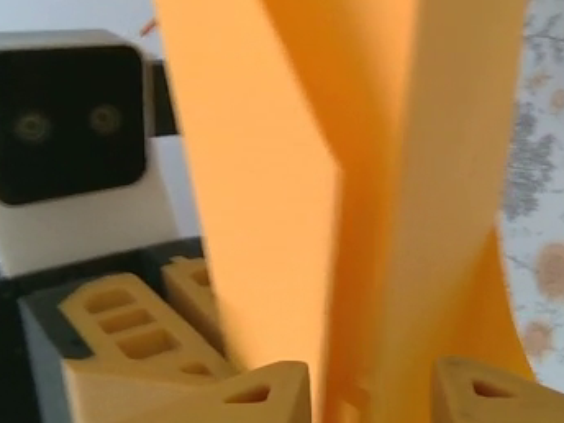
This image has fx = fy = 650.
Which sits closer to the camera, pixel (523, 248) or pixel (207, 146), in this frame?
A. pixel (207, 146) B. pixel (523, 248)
A.
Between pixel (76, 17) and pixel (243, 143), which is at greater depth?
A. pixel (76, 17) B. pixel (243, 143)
A.
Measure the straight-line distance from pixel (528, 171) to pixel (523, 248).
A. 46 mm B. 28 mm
A.
